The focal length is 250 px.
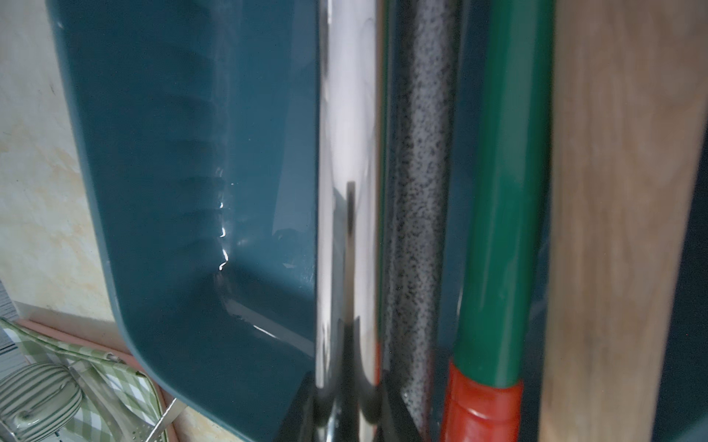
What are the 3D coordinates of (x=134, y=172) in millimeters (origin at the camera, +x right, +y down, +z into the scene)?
(-102, -27, 118)

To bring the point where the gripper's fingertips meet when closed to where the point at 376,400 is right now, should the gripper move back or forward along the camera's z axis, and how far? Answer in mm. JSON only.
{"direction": "back", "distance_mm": 23}

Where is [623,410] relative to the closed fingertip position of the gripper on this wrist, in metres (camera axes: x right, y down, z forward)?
(0.073, -0.007, -0.029)

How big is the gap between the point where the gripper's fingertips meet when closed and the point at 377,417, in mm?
24

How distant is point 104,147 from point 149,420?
1.293 feet

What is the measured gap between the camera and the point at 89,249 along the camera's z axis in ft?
0.93

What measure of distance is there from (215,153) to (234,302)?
10.3cm

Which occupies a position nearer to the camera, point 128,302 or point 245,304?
point 128,302

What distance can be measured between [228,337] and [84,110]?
5.62 inches

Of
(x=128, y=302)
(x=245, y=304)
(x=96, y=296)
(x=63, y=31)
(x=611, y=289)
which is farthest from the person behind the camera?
(x=96, y=296)

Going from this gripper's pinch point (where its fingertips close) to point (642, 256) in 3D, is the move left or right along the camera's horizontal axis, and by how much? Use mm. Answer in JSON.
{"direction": "right", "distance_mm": 68}

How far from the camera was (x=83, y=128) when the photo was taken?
9.8 cm

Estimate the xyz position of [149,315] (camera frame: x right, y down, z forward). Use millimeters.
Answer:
(-119, 45, 149)

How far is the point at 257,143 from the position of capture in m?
0.15

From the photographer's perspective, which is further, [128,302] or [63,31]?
[128,302]

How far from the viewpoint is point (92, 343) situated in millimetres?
321

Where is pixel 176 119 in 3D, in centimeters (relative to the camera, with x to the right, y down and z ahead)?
(-8.8, -5.5, 12.7)

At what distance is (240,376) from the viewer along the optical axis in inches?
6.49

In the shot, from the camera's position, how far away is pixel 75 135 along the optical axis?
9.8 cm

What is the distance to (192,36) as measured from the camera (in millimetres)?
121

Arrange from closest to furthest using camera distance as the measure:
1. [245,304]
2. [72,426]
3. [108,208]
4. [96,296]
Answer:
[108,208]
[245,304]
[96,296]
[72,426]

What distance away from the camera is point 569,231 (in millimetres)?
66

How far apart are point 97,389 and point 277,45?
48.5 cm

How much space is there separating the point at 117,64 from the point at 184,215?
71mm

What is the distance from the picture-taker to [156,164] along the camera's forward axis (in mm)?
125

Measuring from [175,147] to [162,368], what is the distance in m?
0.12

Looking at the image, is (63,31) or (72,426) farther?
(72,426)
